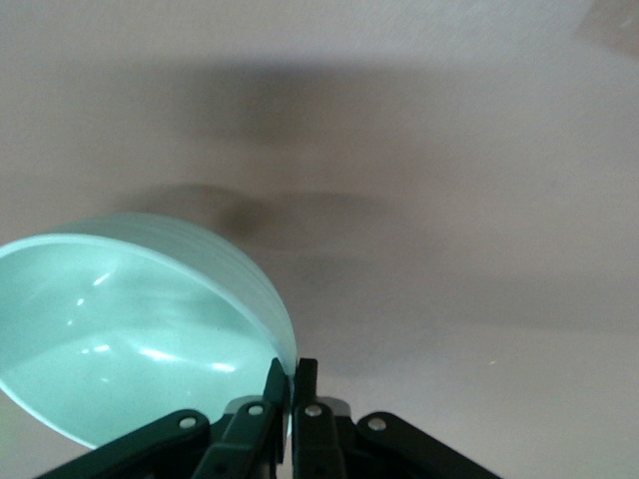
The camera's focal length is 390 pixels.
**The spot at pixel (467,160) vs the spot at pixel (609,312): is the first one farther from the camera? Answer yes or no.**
No.

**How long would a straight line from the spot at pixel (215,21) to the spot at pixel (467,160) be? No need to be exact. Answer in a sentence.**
The 3D distance between the spot at pixel (215,21) and the spot at pixel (467,160) comes to 13 cm.

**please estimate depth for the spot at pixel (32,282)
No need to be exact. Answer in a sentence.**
In camera coordinates, the spot at pixel (32,282) has a depth of 16 cm.

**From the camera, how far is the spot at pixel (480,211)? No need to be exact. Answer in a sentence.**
The z-distance from the camera to the spot at pixel (480,211) is 20 cm.

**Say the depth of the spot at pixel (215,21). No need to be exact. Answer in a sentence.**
Looking through the camera, the spot at pixel (215,21) is about 17 cm away.

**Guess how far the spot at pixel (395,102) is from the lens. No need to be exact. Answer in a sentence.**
From the viewpoint of this photo, the spot at pixel (395,102) is 18 cm away.

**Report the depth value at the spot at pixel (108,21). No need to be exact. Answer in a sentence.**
The picture puts the spot at pixel (108,21) at a depth of 17 cm.

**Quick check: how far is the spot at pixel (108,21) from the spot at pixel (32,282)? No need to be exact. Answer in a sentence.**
The spot at pixel (108,21) and the spot at pixel (32,282) are 12 cm apart.

